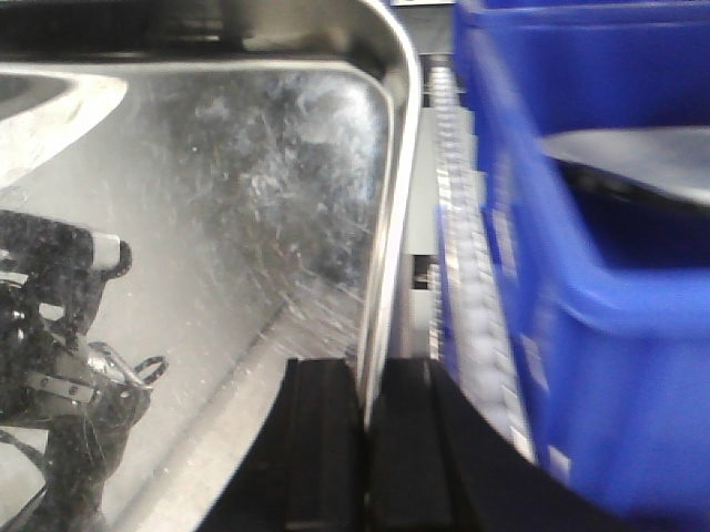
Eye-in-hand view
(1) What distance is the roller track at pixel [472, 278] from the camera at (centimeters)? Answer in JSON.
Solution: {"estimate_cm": 54.5}
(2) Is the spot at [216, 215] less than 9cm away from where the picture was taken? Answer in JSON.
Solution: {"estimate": false}
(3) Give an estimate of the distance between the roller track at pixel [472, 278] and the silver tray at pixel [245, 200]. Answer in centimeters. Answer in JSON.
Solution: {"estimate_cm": 37.3}
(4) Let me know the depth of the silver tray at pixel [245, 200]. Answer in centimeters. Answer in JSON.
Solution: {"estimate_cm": 21.2}
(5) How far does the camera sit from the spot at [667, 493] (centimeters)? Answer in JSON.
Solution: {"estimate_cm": 29.6}
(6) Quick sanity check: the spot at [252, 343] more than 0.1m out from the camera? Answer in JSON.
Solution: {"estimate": true}
